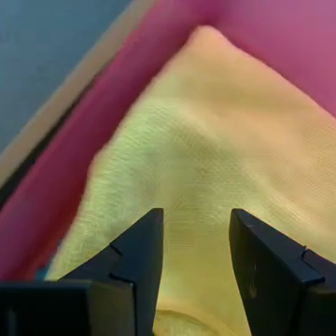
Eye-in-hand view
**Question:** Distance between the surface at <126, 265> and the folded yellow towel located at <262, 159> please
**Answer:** Somewhere around 0.094 m.

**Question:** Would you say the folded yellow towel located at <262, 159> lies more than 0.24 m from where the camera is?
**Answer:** No.

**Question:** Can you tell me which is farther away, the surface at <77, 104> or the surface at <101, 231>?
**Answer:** The surface at <77, 104>, it's more distant.

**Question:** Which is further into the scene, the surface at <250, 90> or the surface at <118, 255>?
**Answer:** Looks like the surface at <250, 90>.

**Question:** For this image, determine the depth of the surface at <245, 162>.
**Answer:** 0.137 m, roughly.

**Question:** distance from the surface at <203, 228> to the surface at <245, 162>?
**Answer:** My estimate is 0.036 m.

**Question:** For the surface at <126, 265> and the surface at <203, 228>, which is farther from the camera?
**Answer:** That's the surface at <203, 228>.

